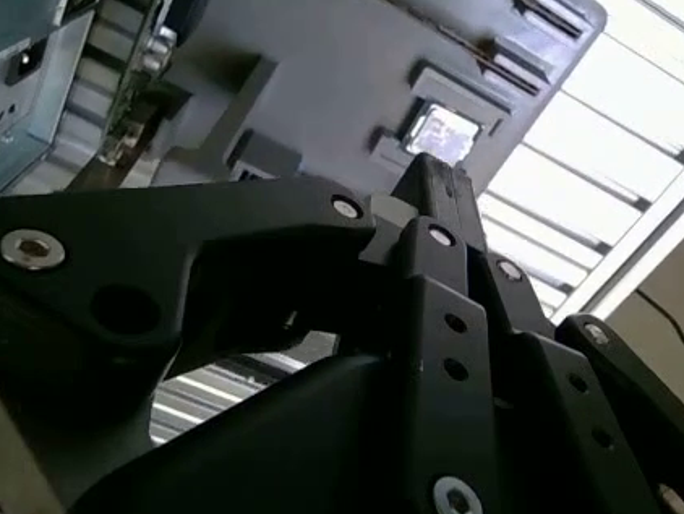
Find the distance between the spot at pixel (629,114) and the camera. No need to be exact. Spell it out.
Thirty-six centimetres
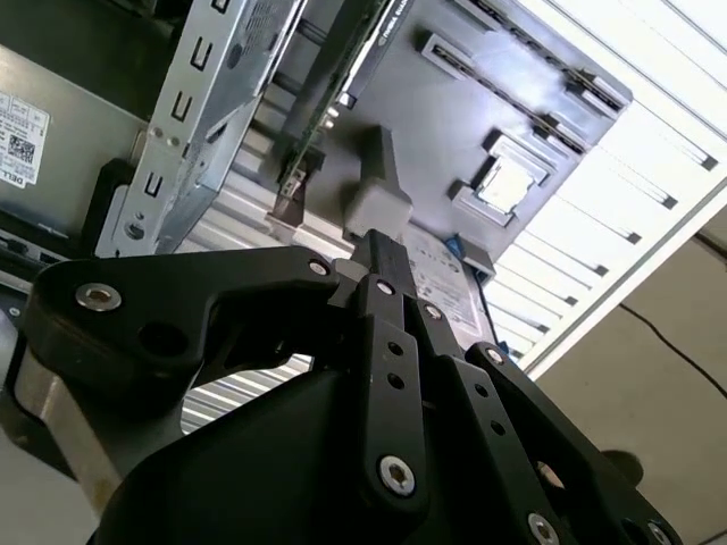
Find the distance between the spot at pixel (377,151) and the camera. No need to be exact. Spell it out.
Thirty centimetres
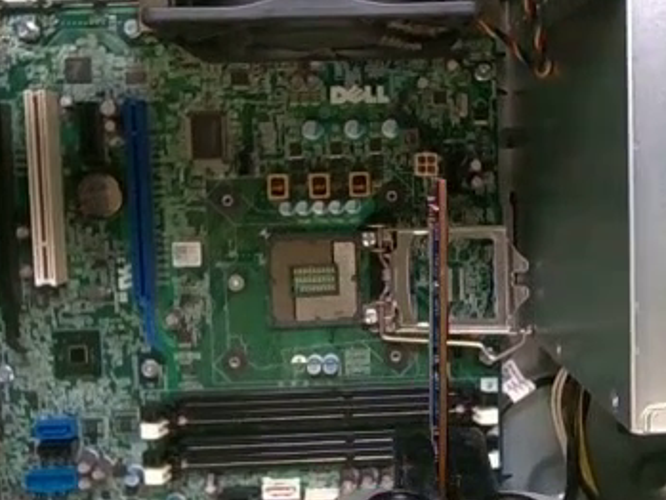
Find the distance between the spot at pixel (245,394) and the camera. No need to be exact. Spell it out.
Thirty-six centimetres
